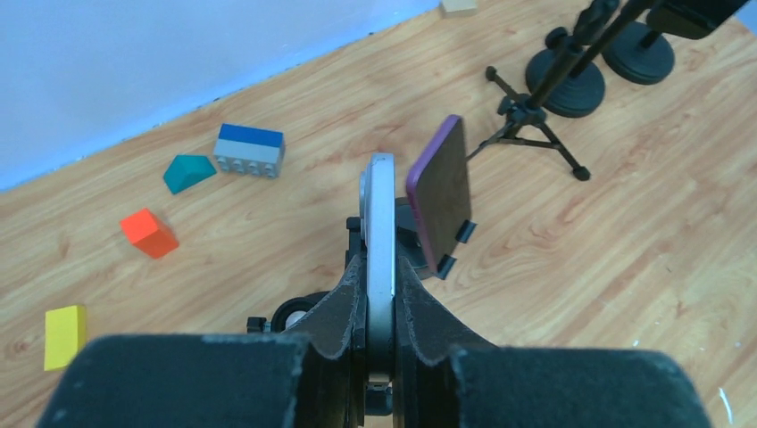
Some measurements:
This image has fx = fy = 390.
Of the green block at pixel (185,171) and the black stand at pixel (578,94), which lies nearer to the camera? green block
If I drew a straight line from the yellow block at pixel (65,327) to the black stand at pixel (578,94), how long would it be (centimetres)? 61.8
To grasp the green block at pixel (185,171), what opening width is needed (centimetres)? 3.3
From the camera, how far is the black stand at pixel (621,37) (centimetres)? 56.2
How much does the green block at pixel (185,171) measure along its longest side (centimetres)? 5.0
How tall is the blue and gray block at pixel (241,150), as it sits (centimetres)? 3.2
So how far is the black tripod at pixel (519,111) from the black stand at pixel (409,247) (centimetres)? 19.0
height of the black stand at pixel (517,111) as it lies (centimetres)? 7.2
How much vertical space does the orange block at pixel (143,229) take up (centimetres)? 5.1
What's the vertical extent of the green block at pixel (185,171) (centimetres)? 2.1
